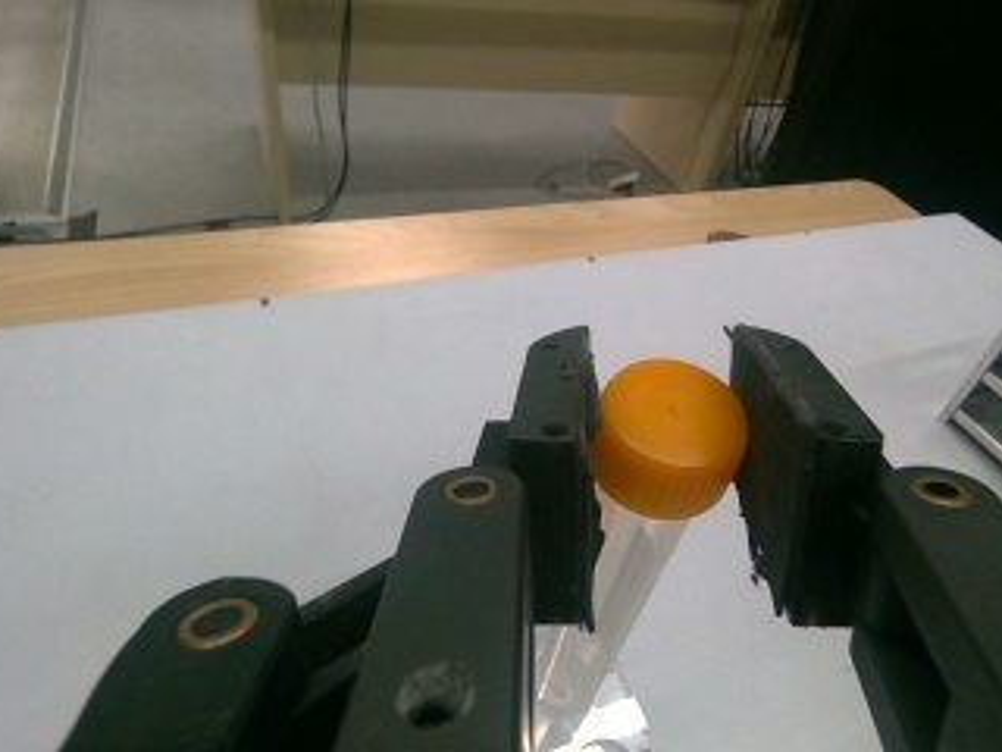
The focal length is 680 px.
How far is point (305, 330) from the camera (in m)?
0.34
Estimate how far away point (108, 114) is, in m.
1.80
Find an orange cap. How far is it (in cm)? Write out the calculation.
Location: (671, 437)
Edges: (603, 427), (744, 454)
Size in the image = sqrt((744 - 603)^2 + (454 - 427)^2) = 144 px
Real size ≈ 2.1 cm
Depth = focal length * real size / size in the image = 680 * 2.1 / 144 = 9.9 cm
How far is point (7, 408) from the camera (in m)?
0.28
